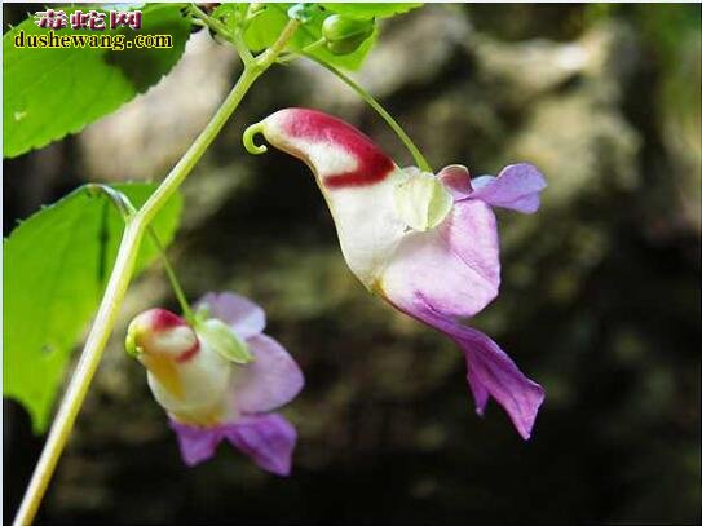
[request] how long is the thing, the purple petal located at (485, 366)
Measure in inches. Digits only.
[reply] 0.8
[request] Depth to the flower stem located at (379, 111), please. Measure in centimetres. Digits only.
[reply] 19.4
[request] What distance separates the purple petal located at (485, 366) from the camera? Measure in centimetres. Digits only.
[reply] 18.4
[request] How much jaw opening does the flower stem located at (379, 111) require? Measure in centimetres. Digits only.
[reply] 0.1
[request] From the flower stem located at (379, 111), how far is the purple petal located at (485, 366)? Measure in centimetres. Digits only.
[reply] 3.4
